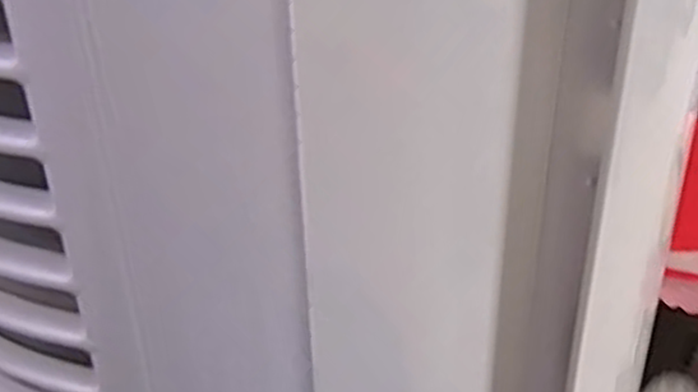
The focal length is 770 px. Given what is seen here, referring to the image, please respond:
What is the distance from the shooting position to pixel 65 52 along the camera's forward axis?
0.20 meters

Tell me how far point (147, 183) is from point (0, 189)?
0.06 m

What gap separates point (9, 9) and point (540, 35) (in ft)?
0.46

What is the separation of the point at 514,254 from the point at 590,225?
27 millimetres

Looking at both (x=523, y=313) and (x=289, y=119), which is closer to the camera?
(x=289, y=119)

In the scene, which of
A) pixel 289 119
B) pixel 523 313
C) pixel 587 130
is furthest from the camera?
pixel 523 313

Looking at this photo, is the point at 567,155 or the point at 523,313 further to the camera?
the point at 523,313

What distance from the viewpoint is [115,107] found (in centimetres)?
20.3

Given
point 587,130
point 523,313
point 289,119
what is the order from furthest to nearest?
point 523,313, point 587,130, point 289,119

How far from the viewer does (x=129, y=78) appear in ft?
0.65

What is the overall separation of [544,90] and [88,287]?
0.15m

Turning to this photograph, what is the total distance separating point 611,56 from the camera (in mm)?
214

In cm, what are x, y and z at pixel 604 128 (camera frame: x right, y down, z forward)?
(7.7, -2.1, 22.7)

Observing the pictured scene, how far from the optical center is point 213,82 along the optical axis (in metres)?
0.20

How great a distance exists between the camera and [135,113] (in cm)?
20.4

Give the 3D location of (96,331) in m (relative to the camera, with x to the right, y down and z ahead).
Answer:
(-0.079, 0.041, 0.250)

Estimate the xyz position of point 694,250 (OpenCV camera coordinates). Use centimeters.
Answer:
(69.6, 10.8, 154.2)

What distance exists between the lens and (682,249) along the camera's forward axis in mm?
1575

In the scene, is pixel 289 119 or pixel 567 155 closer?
pixel 289 119

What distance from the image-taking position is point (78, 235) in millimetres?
229

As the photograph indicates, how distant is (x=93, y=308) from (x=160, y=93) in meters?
0.08

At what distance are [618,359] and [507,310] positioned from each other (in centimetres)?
10.7

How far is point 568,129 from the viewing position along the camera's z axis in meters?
0.23
